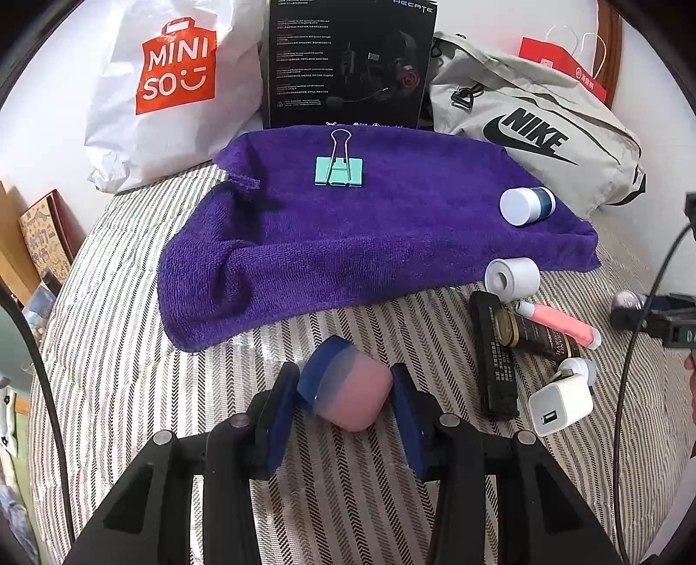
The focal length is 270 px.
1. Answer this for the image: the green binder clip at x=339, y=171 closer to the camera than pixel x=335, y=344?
Nope.
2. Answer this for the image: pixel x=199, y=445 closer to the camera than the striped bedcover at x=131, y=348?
Yep.
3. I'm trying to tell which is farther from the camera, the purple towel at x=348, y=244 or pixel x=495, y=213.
Pixel x=495, y=213.
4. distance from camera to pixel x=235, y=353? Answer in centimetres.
About 12.9 cm.
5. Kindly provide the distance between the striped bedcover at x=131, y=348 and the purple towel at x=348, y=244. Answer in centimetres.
About 14.4 cm.
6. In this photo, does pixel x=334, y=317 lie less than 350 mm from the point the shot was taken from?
Yep.
